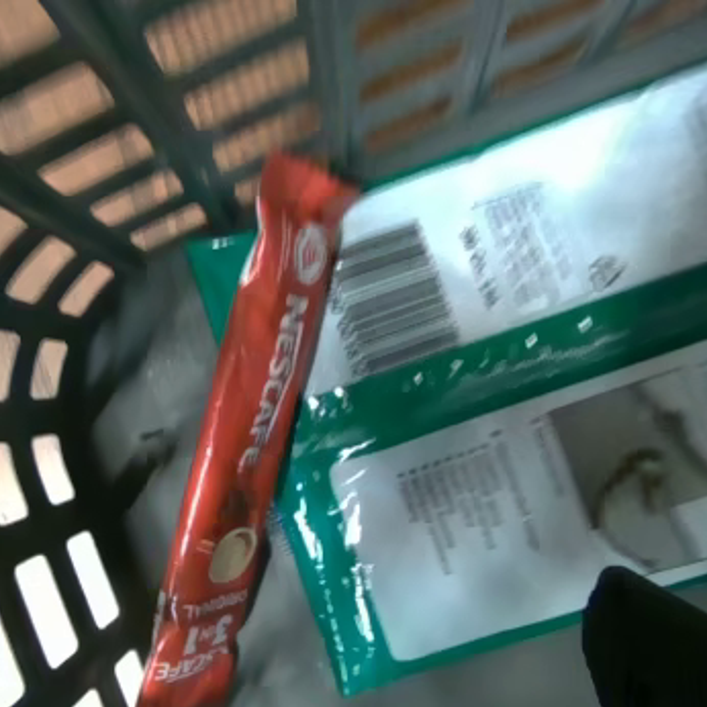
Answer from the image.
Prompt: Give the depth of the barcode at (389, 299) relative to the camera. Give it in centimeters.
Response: 19.1 centimeters

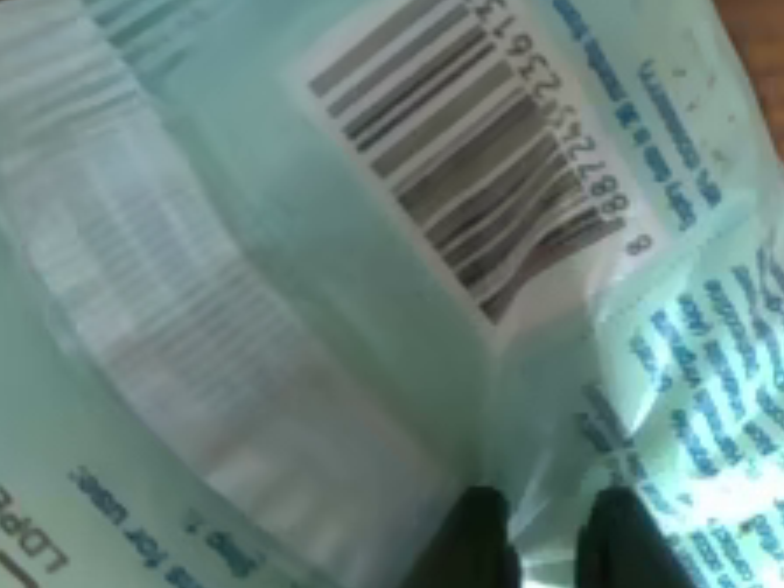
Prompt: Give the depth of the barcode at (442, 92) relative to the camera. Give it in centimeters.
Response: 9.5 centimeters

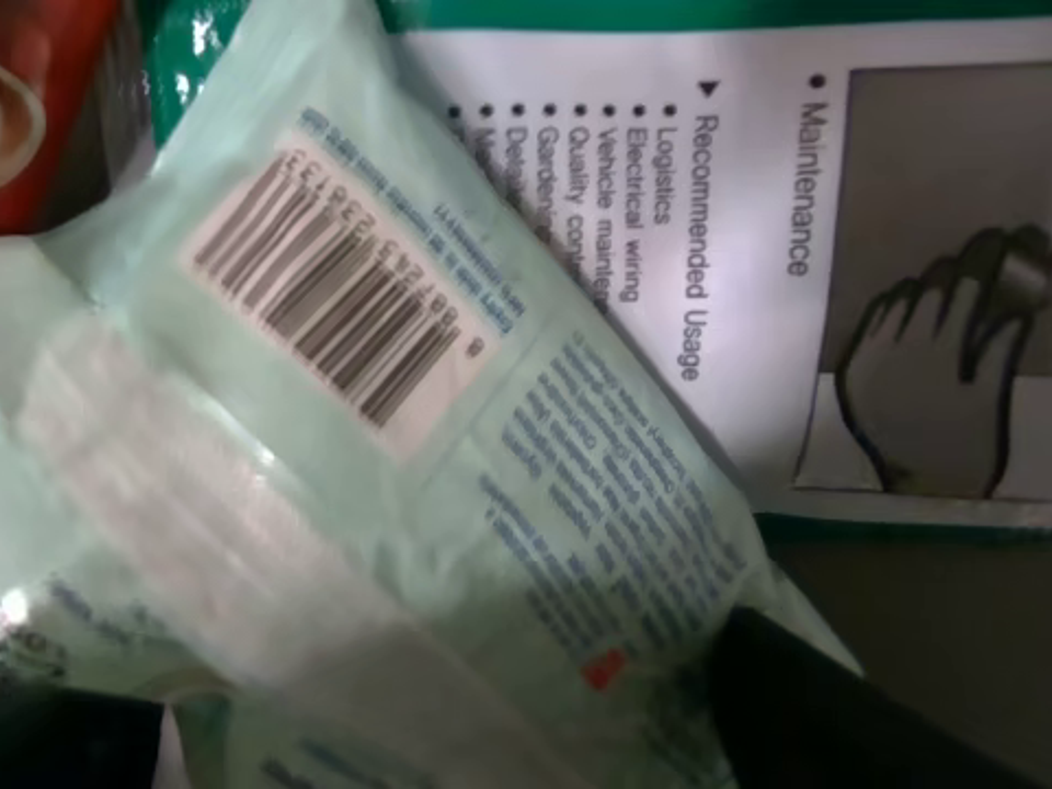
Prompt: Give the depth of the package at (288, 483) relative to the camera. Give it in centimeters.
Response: 7.4 centimeters

